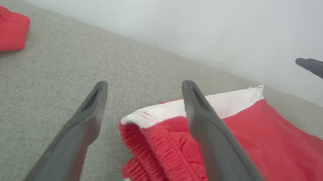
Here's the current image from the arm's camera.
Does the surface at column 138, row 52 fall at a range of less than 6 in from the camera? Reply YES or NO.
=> NO
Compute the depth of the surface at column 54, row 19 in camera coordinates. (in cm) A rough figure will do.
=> Around 26 cm
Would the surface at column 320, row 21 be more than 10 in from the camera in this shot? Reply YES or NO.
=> YES
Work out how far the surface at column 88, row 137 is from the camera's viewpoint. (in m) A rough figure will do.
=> Around 0.08 m
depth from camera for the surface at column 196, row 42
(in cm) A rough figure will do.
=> Around 51 cm
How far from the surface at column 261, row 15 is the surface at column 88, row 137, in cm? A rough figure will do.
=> Around 54 cm
